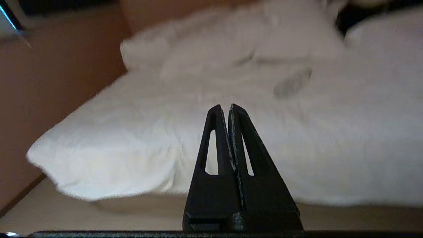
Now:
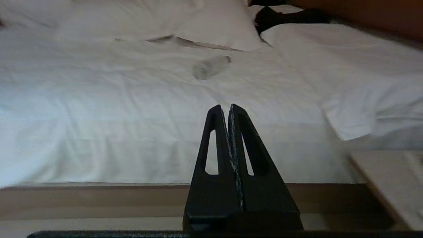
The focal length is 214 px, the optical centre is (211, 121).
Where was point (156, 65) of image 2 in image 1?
[239, 89]
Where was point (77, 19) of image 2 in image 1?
[174, 58]
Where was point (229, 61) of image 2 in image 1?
[310, 74]
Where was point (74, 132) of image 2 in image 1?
[183, 154]
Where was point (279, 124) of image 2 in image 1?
[371, 140]
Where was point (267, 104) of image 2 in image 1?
[355, 119]
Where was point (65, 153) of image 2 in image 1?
[178, 169]
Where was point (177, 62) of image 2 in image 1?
[258, 83]
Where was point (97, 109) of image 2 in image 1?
[198, 135]
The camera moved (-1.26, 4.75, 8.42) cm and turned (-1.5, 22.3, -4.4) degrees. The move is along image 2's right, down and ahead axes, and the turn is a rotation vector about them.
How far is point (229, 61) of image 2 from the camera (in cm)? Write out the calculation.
Match in image 1: (310, 74)
Lens distortion: small
Corrected for the turn = (310, 74) rotated by (1.5, -22.3, 4.4) degrees = (224, 77)
Disparity in y = 77 − 61 = 16 px
Pixels from centre = 77 − 121 = -44 px
Depth = (focal length × move down − pixels from centre × move ahead) / disparity = (214 × 4.75 − (-44) × 8.42) / 16 = (1016.5 − (-370.48)) / 16 = 1386.98 / 16 = 86.7 cm
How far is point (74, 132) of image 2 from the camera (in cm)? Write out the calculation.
Match in image 1: (183, 154)
Lens distortion: small
Corrected for the turn = (183, 154) rotated by (1.5, -22.3, 4.4) degrees = (86, 146)
Disparity in y = 146 − 132 = 14 px
Pixels from centre = 146 − 121 = 25 px
Depth = (focal length × move down − pixels from centre × move ahead) / disparity = (214 × 4.75 − 25 × 8.42) / 14 = (1016.5 − 210.5) / 14 = 806 / 14 = 57.6 cm
